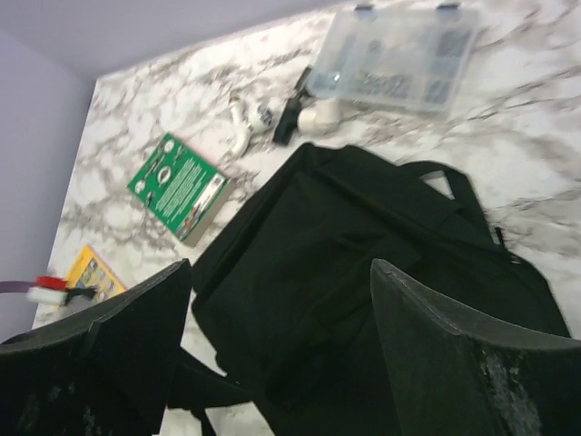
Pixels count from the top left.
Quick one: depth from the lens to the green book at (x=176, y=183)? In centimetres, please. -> 61.5 centimetres
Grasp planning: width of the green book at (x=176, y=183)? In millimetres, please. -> 126 millimetres
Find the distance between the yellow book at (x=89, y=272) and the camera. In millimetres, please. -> 687 millimetres
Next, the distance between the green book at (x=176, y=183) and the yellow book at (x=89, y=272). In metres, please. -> 0.265 metres
